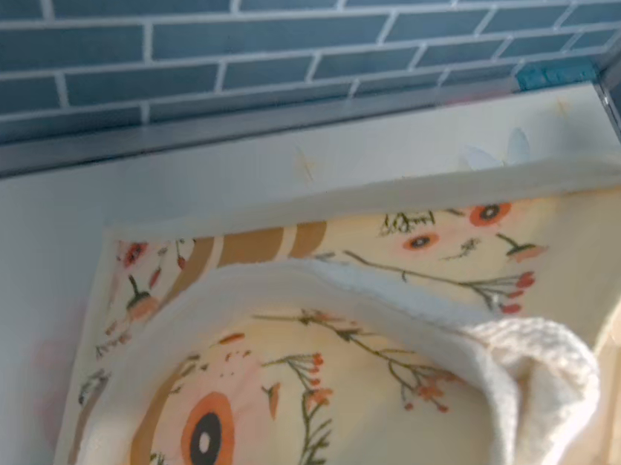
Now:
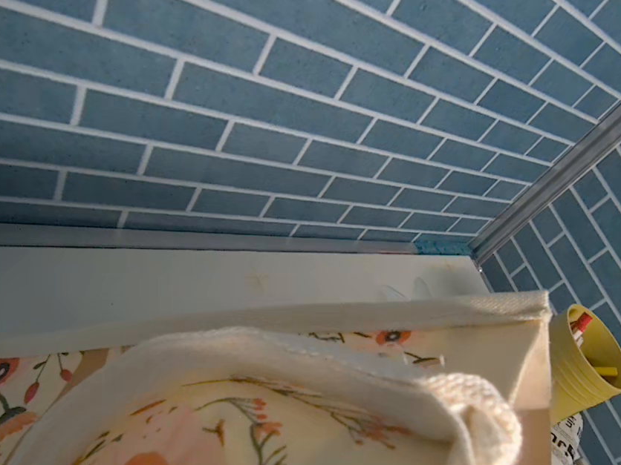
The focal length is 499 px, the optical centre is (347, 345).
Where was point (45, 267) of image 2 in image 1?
[70, 190]
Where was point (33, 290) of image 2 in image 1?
[61, 220]
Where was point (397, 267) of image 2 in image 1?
[489, 118]
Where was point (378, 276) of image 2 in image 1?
[462, 134]
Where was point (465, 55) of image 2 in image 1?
out of view
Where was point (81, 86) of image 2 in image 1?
out of view
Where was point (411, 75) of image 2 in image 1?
out of view
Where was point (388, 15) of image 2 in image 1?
out of view
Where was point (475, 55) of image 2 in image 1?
out of view
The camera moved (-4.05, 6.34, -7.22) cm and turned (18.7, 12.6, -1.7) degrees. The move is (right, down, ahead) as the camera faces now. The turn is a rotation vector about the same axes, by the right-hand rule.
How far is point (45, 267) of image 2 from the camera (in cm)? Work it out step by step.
Same point in image 1: (70, 190)
Lens distortion: small, but non-square pixels can throw off triangulation
Depth ≈ 42.4 cm
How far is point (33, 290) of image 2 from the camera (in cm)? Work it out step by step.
Same point in image 1: (61, 220)
Lens distortion: small, but non-square pixels can throw off triangulation
Depth ≈ 40.7 cm
